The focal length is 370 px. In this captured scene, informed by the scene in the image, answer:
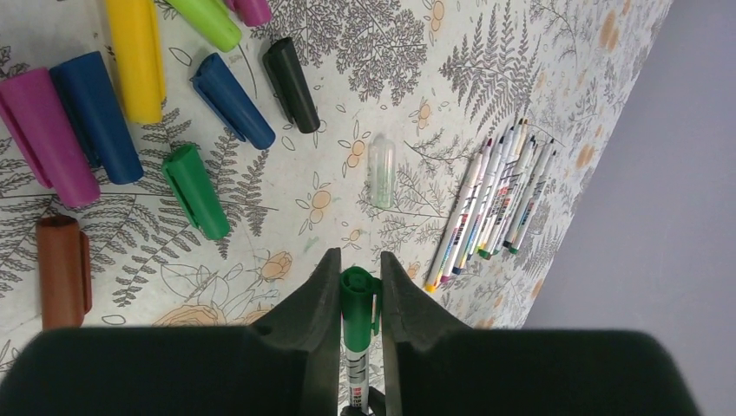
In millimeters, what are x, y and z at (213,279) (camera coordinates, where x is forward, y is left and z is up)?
(178, 75, -32)

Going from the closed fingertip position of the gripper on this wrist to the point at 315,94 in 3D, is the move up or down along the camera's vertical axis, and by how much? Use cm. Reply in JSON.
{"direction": "up", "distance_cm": 7.6}

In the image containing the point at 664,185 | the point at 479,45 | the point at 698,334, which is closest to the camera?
the point at 479,45

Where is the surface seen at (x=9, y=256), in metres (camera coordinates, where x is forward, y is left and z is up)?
(0.120, 0.117, -0.015)

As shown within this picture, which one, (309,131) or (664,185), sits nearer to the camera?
(309,131)

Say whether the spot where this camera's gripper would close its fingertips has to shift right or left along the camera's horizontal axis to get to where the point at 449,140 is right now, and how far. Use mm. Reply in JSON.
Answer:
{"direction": "right", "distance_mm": 62}

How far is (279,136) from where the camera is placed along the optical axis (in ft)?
0.576

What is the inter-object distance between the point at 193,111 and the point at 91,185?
0.145 feet

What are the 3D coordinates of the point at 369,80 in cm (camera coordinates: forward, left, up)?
(20.2, 0.0, 7.2)

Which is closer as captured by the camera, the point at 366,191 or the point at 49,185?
the point at 49,185

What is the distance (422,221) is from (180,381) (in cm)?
27.0

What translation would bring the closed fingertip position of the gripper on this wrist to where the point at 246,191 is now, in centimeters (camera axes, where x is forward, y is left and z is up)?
(2.4, 5.5, 2.9)

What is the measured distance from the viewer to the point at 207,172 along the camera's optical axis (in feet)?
0.514

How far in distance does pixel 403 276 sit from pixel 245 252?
0.103 m

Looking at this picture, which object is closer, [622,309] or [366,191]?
[366,191]

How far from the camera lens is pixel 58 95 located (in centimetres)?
10.9

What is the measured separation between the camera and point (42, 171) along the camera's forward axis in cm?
11.5

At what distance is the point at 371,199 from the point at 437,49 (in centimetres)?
10.3

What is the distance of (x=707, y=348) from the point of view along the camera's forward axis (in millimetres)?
560

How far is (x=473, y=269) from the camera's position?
0.406 metres

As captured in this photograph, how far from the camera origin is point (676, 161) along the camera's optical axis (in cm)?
60.7

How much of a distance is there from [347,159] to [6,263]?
0.147m

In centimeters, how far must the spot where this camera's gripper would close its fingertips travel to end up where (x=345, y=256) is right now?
9.5

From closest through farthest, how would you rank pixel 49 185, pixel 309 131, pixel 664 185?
pixel 49 185 → pixel 309 131 → pixel 664 185

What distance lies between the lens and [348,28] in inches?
7.08

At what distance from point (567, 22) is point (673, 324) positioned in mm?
524

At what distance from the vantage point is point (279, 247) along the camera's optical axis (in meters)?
0.200
